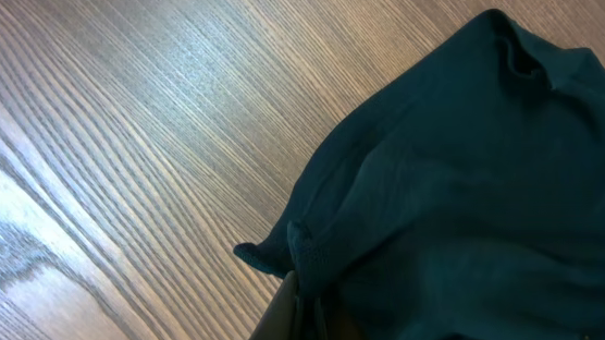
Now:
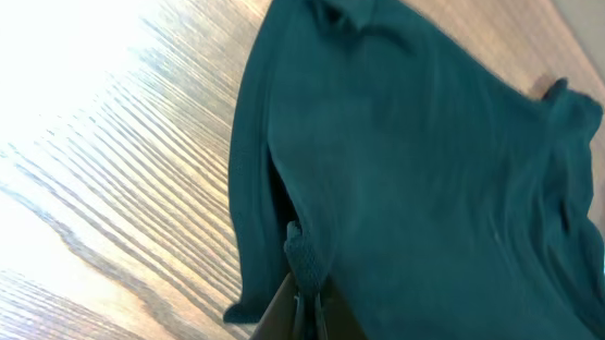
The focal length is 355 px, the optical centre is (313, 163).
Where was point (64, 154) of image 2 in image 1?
[167, 291]
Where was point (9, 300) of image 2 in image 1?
out of view
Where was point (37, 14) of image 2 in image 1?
[168, 159]
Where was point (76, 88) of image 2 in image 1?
[187, 230]
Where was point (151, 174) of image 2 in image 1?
[239, 320]
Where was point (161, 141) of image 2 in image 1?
[255, 287]
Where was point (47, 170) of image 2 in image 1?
[150, 305]
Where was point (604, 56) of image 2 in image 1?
out of view
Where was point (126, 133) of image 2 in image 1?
[224, 276]
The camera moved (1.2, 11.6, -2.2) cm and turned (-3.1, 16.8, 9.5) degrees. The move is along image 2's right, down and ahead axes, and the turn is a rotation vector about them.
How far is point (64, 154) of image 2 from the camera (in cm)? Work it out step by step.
In image 1: (167, 291)
Lens distortion: small
Without the rotation = (167, 291) rotated by (3.1, -16.8, -9.5) degrees = (57, 325)
Shift in y = 325 - 154 = 171 px
Pixels from centre = 325 - 163 = 162 px
Depth = (focal length * move down - pixels from centre * move ahead) / shift = (355 * 11.6 - 162 * (-2.2)) / 171 = (4118 - (-356.4)) / 171 = 4474.4 / 171 = 26.2 cm
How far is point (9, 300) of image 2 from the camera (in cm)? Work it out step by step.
In image 1: out of view, so can't triangulate
Estimated depth ≈ 24.5 cm
